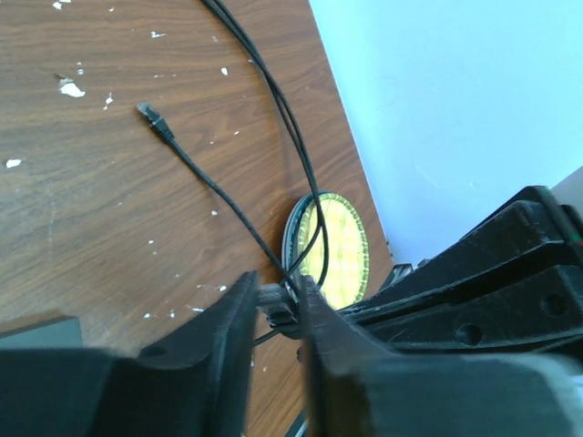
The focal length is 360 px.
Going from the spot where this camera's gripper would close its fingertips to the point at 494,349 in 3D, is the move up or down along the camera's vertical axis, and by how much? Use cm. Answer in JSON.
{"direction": "down", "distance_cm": 2.5}

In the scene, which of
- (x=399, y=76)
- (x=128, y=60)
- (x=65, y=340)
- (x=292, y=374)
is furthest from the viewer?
(x=399, y=76)

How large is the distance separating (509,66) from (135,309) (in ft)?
2.050

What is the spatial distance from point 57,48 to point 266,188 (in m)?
0.257

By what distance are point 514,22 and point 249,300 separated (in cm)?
62.4

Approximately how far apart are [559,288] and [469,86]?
567mm

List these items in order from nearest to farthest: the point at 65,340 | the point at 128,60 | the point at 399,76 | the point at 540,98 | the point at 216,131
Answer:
the point at 65,340, the point at 128,60, the point at 216,131, the point at 540,98, the point at 399,76

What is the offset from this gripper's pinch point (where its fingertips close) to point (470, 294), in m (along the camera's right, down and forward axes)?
(0.083, 0.007, 0.005)

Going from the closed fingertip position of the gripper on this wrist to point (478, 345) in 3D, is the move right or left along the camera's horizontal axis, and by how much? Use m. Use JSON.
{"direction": "right", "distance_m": 0.081}

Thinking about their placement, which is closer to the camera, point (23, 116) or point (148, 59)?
point (23, 116)

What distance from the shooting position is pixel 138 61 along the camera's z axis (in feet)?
1.132

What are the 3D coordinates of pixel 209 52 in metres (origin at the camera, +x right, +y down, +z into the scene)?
(-0.105, -0.200, 0.418)

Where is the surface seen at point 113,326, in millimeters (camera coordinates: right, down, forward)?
(-156, 89, 298)

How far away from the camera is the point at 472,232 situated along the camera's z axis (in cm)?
15.7

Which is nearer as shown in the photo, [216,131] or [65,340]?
[65,340]

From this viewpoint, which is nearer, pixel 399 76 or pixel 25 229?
pixel 25 229

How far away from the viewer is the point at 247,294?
4.69 inches

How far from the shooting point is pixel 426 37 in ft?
1.962

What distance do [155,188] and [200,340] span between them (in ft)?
0.966

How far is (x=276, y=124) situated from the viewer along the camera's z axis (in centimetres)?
50.0

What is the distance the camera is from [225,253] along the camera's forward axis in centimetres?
40.1

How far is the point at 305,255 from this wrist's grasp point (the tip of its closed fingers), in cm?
30.0

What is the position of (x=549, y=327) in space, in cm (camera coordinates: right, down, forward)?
(9.0, 3.8, 12.5)

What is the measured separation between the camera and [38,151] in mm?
271

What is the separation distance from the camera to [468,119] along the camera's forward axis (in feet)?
2.017

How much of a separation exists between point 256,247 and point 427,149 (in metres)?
0.414

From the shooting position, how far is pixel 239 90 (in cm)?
44.9
